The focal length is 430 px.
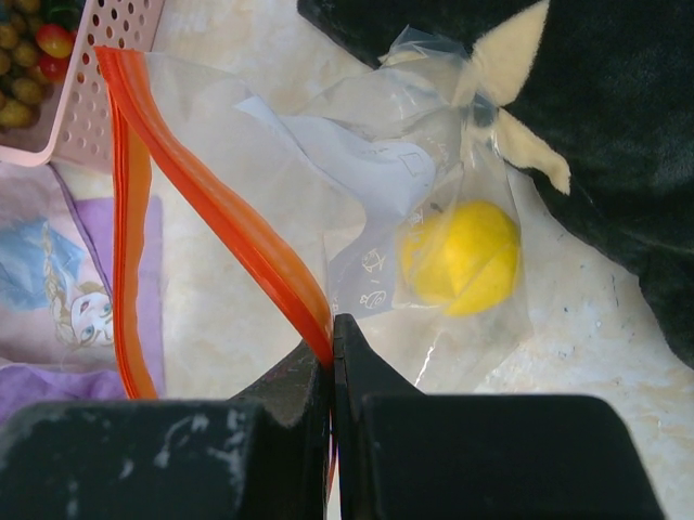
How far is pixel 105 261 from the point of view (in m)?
0.38

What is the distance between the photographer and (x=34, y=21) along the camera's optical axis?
358 millimetres

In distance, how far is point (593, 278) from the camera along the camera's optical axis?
1.063 feet

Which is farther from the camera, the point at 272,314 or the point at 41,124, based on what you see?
the point at 41,124

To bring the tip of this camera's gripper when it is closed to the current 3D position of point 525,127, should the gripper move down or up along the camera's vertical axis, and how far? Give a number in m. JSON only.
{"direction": "up", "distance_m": 0.108}

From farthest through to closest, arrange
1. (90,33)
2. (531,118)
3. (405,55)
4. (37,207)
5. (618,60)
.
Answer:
(37,207)
(90,33)
(405,55)
(531,118)
(618,60)

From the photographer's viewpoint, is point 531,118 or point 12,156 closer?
point 531,118

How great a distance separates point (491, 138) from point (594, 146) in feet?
0.27

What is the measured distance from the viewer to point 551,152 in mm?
273

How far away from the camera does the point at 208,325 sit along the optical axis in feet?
1.20

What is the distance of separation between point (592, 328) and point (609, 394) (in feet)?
0.17

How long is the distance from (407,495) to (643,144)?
0.834 ft

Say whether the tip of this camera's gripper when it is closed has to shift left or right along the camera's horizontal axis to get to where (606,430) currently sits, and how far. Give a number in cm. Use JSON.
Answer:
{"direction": "right", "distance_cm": 2.4}

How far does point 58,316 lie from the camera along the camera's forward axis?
0.37m

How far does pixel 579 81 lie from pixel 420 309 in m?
0.19

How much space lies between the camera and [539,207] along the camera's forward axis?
1.087 ft

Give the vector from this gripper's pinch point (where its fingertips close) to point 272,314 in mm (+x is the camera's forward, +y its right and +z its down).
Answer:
(208, -59, 23)

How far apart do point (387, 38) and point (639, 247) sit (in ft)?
0.71

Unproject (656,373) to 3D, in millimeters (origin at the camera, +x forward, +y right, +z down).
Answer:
(315, 233, 82)

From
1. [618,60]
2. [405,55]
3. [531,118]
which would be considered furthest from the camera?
[405,55]

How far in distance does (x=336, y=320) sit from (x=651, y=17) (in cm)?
19.7

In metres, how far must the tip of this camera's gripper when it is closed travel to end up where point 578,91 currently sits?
0.19

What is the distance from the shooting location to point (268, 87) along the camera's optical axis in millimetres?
366

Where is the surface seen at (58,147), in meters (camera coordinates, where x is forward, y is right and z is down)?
(0.302, -0.208, -0.083)

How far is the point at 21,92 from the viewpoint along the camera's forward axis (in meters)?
0.36

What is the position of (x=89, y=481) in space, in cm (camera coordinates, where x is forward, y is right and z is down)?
(3.0, -1.8, 1.6)

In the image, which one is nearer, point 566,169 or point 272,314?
point 566,169
